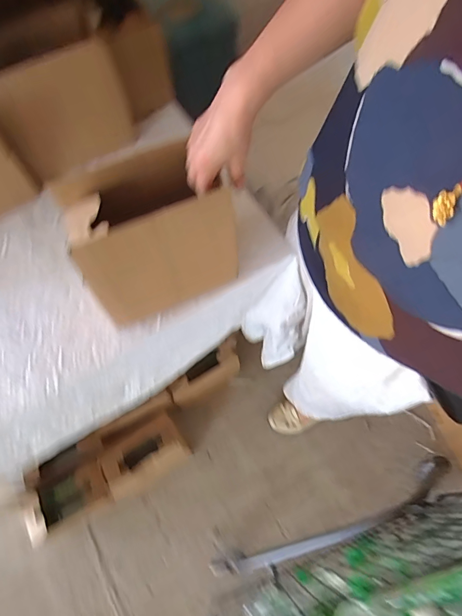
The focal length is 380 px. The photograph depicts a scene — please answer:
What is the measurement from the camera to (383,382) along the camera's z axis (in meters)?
0.476

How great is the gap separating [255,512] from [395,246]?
1.113 metres

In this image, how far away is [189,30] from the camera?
1.209m

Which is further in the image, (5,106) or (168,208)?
(5,106)

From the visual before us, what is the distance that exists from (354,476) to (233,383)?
18.67 inches

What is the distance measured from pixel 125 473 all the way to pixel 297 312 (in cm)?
65.1

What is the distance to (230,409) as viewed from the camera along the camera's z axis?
1279mm

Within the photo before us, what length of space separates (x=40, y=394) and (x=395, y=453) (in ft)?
3.457

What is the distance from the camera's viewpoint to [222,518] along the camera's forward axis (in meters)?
1.154

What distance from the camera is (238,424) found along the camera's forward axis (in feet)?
4.163

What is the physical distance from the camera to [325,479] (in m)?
1.183

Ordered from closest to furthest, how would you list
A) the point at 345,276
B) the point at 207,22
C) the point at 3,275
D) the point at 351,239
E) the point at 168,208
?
the point at 351,239 < the point at 345,276 < the point at 168,208 < the point at 3,275 < the point at 207,22

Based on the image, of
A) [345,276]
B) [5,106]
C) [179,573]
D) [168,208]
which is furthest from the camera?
[179,573]

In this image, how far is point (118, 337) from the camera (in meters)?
0.646

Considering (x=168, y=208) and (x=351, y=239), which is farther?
(x=168, y=208)

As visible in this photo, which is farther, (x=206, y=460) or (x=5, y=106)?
(x=206, y=460)

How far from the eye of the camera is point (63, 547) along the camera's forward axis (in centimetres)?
111.7

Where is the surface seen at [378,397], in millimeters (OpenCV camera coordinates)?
(200, 122, 516)

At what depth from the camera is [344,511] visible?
1129 mm

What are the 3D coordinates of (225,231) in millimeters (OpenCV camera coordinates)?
(-8, -116, 577)

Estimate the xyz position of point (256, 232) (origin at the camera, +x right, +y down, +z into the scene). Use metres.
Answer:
(0.047, -0.141, 0.708)

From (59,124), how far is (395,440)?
4.046 feet

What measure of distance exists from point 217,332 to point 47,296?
344 millimetres
